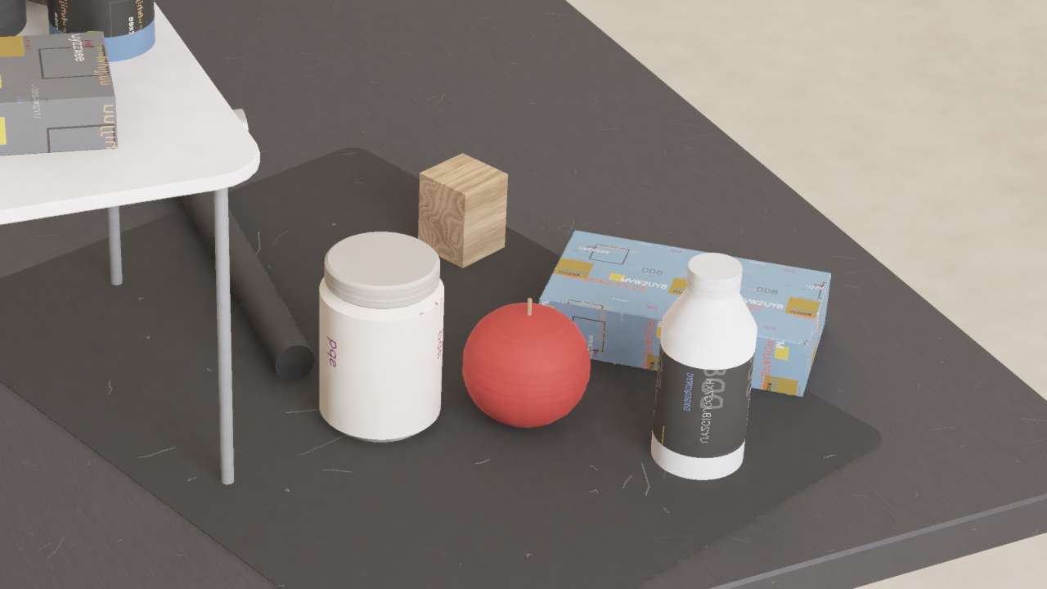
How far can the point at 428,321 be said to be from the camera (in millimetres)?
1350

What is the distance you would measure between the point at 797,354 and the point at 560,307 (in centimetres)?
14.7

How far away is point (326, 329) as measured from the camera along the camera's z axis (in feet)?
4.453

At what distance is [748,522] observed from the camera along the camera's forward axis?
1334 millimetres

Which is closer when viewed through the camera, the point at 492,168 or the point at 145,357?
the point at 145,357

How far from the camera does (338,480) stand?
1.349 m

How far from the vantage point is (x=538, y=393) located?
1365 millimetres

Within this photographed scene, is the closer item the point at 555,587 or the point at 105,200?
the point at 105,200

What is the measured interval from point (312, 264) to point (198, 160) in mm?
336

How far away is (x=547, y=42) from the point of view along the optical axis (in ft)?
6.135

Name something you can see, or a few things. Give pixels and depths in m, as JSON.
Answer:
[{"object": "bottle", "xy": [704, 373], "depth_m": 1.329}, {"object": "block", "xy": [463, 209], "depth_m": 1.538}]

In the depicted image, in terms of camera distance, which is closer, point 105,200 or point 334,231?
point 105,200

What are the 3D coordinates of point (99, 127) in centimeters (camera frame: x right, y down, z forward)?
(-21.7, -8.6, 122.3)

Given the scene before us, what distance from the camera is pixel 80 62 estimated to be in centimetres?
124.9

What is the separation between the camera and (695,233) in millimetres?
1616

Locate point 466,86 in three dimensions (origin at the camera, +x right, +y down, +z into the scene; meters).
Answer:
(-0.043, -0.156, 1.795)

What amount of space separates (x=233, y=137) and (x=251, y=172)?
0.104 ft

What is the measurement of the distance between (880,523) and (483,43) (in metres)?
0.657
